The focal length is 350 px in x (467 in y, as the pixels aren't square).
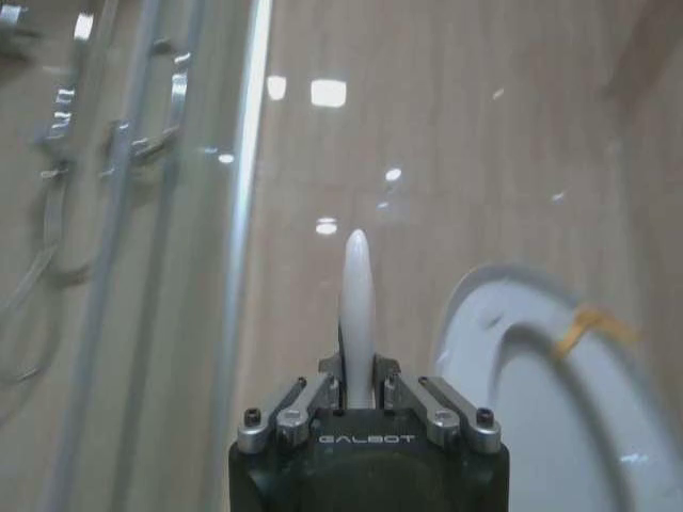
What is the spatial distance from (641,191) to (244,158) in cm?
113.5

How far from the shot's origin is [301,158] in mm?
1006

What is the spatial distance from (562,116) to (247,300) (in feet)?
3.413

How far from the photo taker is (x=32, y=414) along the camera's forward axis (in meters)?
0.754

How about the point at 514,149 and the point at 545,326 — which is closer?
the point at 545,326

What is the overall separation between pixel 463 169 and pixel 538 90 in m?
0.335

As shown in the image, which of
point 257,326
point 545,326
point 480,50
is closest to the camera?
point 545,326

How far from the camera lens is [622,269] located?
3.225 feet

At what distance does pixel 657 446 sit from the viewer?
0.524m

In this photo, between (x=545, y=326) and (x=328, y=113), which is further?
(x=328, y=113)

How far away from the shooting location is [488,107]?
1.065m

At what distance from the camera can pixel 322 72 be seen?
1.047m

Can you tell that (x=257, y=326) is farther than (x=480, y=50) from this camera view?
No

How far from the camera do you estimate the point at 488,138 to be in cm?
104.5

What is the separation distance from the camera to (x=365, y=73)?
3.462 feet

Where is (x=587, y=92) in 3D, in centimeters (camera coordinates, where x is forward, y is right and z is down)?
(109.0, 77.1, -39.9)

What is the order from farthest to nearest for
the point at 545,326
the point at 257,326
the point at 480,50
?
the point at 480,50
the point at 257,326
the point at 545,326

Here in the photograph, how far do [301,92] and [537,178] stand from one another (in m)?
0.731

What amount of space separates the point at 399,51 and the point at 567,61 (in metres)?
0.550

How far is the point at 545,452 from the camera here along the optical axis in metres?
0.580

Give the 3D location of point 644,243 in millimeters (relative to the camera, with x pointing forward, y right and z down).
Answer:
(970, 847, -34)

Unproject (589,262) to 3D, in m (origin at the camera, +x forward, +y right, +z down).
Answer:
(0.988, 0.704, 0.007)

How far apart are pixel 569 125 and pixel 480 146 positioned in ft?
0.967
